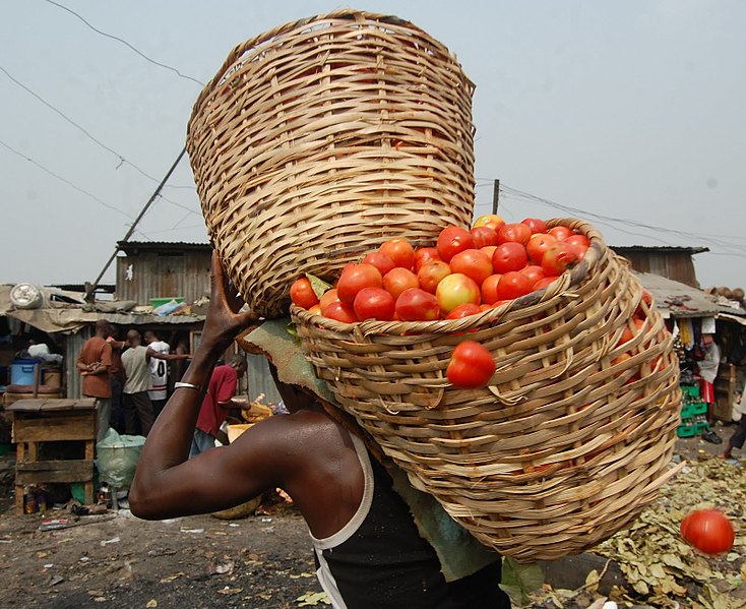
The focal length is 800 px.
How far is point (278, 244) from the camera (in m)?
1.207
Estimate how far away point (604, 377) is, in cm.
97.6
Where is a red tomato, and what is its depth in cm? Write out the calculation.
Pixel: (708, 531)
Edge pixels: (682, 521), (732, 540)
Apparent span = sqrt((732 - 682)^2 + (540 - 521)^2) = 53 px
True span: about 7.9 cm
Distance from the camera = focal length * true span / apparent span = 800 * 7.9 / 53 = 119.2 cm
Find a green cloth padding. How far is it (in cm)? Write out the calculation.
Pixel: (420, 502)
Edge pixels: (261, 325), (477, 569)
Apparent span = sqrt((477 - 261)^2 + (569 - 325)^2) = 326 px
True span: about 46.6 cm
Distance from the camera = focal length * true span / apparent span = 800 * 46.6 / 326 = 114.4 cm
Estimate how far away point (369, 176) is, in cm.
118.6
